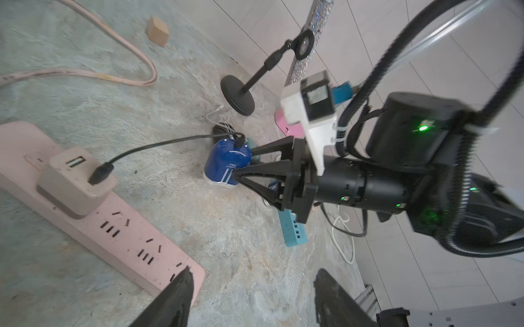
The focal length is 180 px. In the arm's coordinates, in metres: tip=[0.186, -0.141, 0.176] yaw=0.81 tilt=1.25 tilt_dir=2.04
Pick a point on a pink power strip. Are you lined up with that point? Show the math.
Pink power strip: at (113, 230)
Where the gripper would land if lowered vertically: (142, 296)
Gap right in the image ≈ -0.046 m
Gap up in the image ≈ 0.051 m
Image right, in the arm's axes = (cos(yaw), sin(yaw)) = (cos(0.81), sin(0.81)) = (0.689, 0.724)
Image up, in the arm's axes = (-sin(yaw), cos(yaw)) = (-0.724, 0.689)
Move = gap right × image right + gap up × image up = -0.046 × (0.689, 0.724) + 0.051 × (-0.724, 0.689) = (-0.069, 0.002) m
New position = tip + move = (0.186, -0.141) + (-0.069, 0.002) = (0.117, -0.139) m
Distance to move = √((-0.069)² + 0.002²) = 0.069 m
Lined up (within 0.02 m)? 0.069 ≥ 0.02, so no
